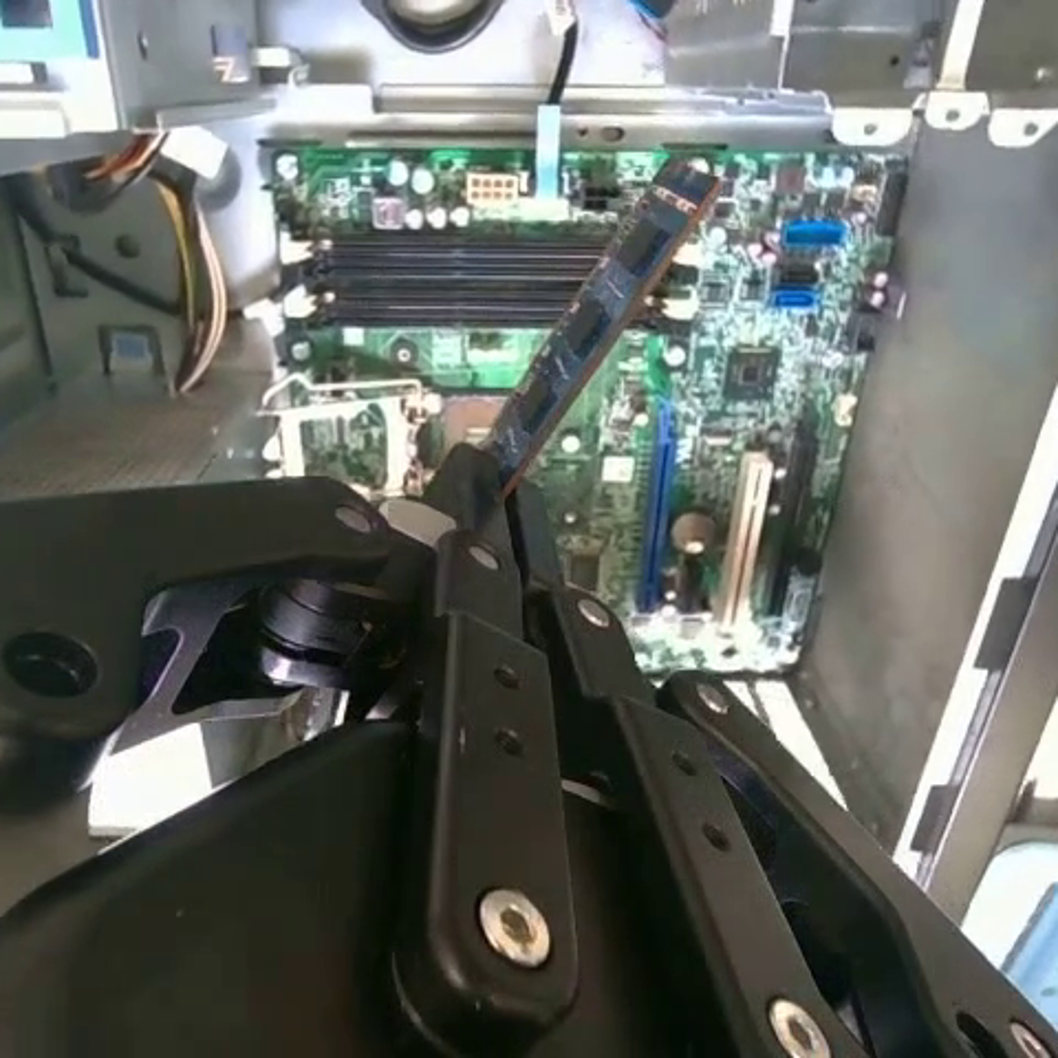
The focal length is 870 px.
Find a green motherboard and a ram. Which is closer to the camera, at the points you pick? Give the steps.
Green motherboard: pixel (724, 375), depth ~ 37.0 cm
Ram: pixel (602, 320), depth ~ 14.2 cm
Comparison: 14.2 < 37.0
Answer: ram
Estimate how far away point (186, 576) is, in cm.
8.9
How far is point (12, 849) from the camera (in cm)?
6.5
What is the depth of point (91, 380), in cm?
38.3
